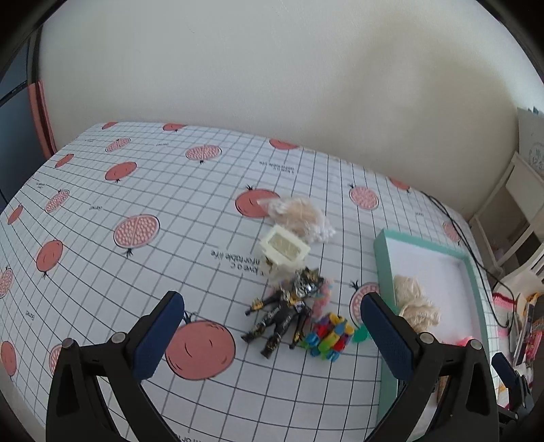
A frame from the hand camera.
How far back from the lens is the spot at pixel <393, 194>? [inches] ~15.4 inches
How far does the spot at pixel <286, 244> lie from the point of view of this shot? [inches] ~9.2 inches
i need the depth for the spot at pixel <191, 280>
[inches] ~8.5 inches
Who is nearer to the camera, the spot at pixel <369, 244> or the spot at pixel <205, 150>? The spot at pixel <369, 244>
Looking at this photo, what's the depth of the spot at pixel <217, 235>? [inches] ~10.3 inches
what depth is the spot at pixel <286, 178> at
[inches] ~14.1 inches
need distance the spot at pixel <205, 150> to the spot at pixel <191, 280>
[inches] ~11.0 inches
